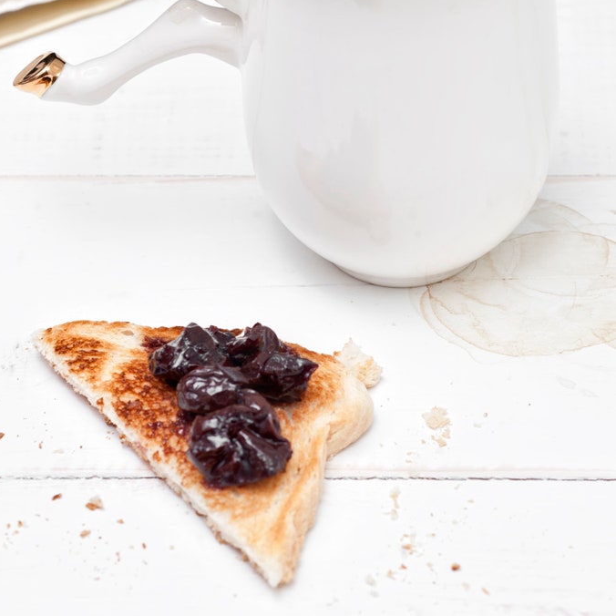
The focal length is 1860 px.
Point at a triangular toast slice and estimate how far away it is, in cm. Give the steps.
Pixel: (165, 433)
Endpoints: (35, 339), (320, 481)
Size in pixels = sqrt((320 - 35)^2 + (481 - 339)^2) = 318 px
Physical size ≈ 8.0 cm
Depth = focal length * physical size / size in pixels = 1860 * 8.0 / 318 = 46.8 cm
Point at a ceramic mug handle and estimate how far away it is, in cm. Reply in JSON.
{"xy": [165, 29], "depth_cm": 49.4}
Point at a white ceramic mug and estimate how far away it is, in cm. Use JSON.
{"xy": [364, 44], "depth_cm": 44.7}
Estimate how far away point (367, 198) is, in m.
0.469
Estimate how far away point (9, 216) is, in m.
0.546
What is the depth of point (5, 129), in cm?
58.1
